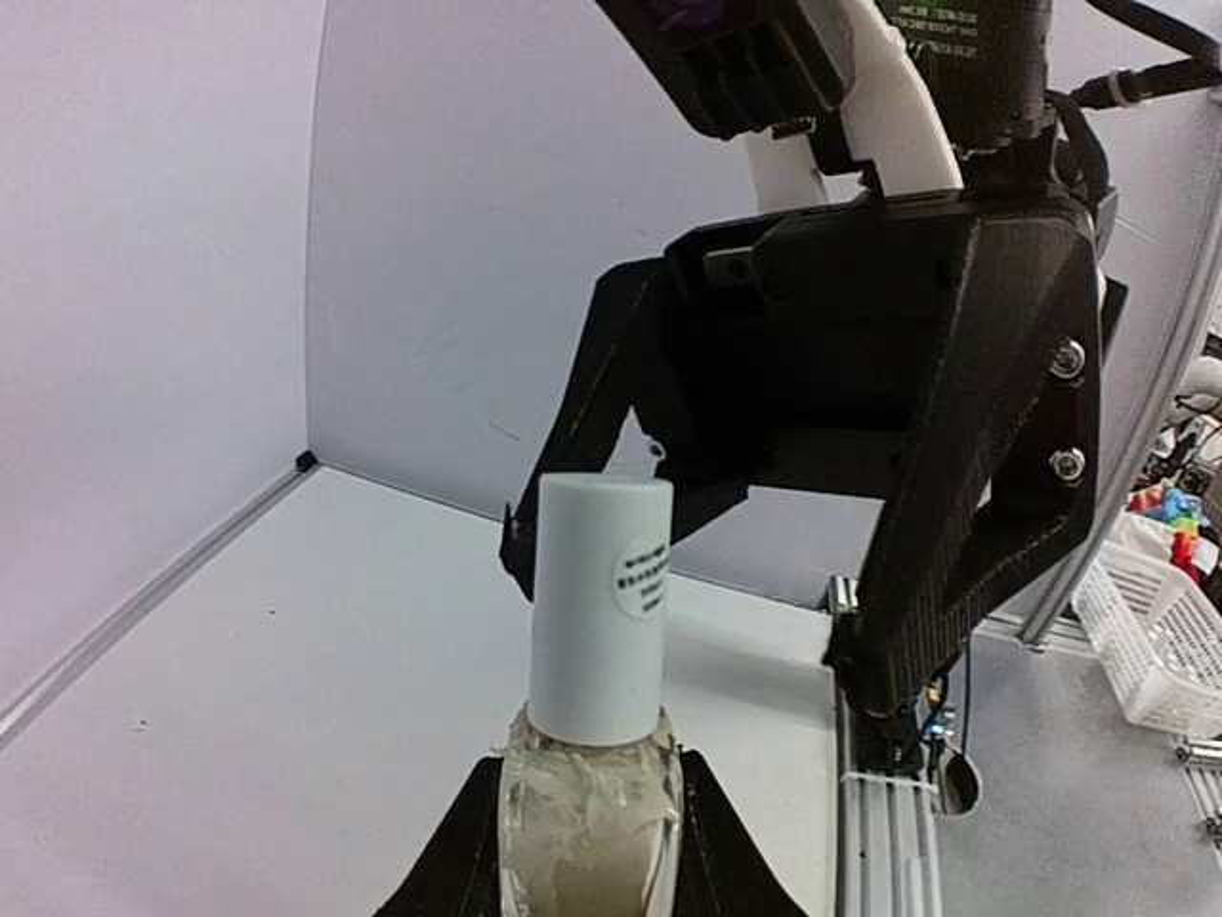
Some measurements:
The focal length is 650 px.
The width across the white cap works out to 1.5 cm.
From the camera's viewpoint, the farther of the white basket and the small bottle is the white basket.
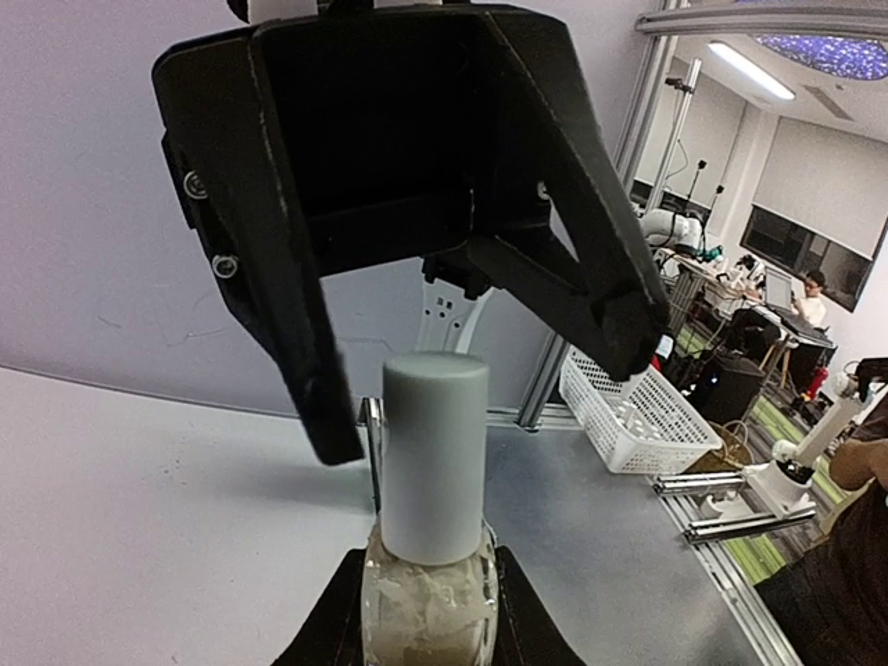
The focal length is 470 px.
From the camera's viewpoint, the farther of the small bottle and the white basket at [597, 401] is the white basket.
